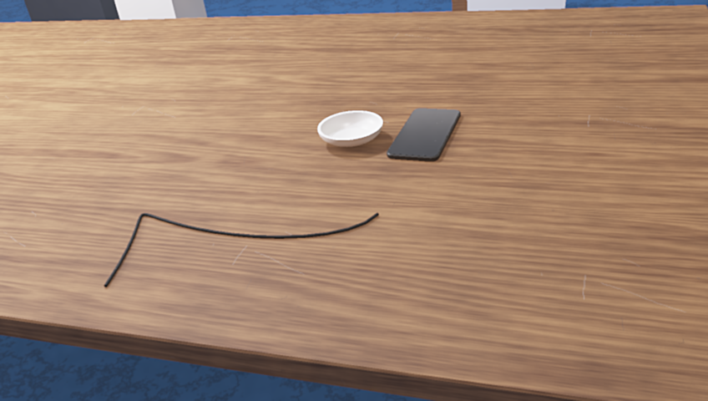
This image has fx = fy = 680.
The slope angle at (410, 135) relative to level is 0°.
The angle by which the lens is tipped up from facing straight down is 59°.
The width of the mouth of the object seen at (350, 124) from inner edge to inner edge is 8.8 cm.
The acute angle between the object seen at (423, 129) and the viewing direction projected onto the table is 24°.
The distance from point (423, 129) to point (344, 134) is 11.7 cm.
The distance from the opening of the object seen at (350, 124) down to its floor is 1.9 cm.
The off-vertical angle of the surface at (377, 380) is 0°.
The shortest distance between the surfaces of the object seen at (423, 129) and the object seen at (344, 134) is 2.4 cm.
